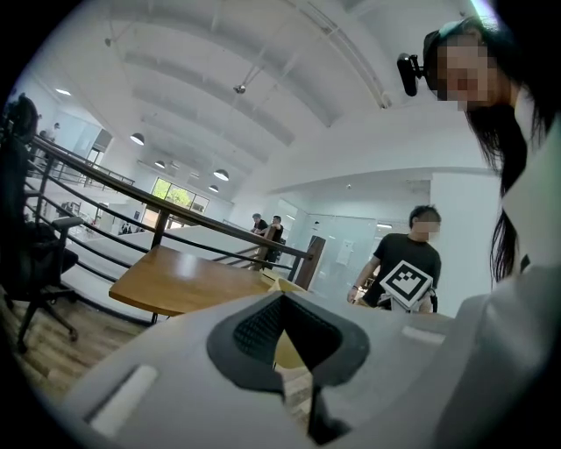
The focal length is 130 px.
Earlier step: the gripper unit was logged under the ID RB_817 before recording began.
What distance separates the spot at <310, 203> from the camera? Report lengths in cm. 447 centimeters.
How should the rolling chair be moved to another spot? Hold it by the backrest or armrests and roll it slowly on its wheels, keeping clear of the railing.
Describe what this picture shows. A wide-angle view past a gripper shows a bright, high-ceilinged indoor space with a railing, a wooden tabletop, an office chair and several people.
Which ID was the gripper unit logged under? RB_817
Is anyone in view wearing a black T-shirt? Yes, someone is.
